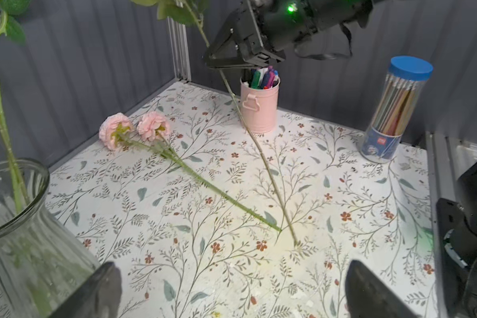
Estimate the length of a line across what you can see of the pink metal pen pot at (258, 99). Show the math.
True size ≈ 10.8 cm
Edge pixels: (257, 133), (260, 89)
Apparent size = √((260 − 257)² + (133 − 89)²) = 44 px
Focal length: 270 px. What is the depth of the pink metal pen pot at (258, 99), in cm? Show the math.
Depth = focal length × true size / apparent size = 270 × 10.8 / 44 = 66.3 cm
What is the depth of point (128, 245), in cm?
44.3
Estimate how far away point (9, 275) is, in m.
0.273
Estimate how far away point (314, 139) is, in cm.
64.7
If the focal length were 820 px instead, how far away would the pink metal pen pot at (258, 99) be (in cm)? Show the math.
Depth = focal length × true size / apparent size = 820 × 10.8 / 44 = 201.3 cm
